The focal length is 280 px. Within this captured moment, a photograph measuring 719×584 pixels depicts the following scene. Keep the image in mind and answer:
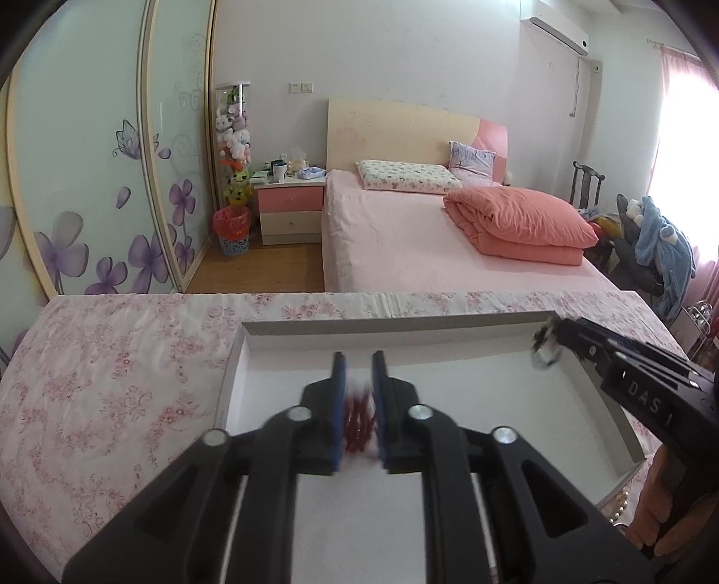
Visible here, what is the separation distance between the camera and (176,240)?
132.6cm

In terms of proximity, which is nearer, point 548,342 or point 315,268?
point 548,342

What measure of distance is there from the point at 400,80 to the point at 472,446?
2.215 meters

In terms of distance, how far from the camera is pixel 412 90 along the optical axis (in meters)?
1.620

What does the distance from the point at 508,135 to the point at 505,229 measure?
5.365ft

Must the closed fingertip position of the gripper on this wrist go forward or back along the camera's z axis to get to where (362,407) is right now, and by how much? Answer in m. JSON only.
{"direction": "forward", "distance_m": 0.060}

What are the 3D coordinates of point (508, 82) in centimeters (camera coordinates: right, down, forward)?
(127.3, -178.9, 156.1)

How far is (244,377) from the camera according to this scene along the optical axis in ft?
0.674

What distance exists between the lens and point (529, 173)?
211.5cm

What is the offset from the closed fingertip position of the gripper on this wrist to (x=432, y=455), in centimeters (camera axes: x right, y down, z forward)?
(1.9, 0.7, -7.0)

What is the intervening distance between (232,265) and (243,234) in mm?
221

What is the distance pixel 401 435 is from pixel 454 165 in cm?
215.3

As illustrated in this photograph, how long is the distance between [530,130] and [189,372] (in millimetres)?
2852

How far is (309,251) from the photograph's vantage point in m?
1.828

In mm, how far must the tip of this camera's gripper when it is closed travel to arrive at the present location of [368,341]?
107

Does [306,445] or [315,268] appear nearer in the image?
[306,445]

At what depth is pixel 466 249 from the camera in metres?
1.099

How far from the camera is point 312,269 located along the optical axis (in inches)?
65.86

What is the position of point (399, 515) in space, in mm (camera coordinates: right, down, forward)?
(26, 141, 132)

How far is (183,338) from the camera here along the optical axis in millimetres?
236

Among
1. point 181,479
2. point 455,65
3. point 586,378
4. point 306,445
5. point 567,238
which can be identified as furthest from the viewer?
point 455,65

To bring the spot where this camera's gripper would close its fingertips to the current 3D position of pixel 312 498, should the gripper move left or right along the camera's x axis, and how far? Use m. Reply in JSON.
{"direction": "left", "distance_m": 0.029}

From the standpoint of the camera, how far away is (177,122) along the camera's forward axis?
110.6 centimetres

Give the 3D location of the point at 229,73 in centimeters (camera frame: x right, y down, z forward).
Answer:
(-92.2, -157.7, 134.4)

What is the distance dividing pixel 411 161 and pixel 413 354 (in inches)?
77.94

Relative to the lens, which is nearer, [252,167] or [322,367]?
[322,367]

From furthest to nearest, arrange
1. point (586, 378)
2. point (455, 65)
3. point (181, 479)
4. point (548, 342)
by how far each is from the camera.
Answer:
point (455, 65) > point (586, 378) > point (548, 342) > point (181, 479)
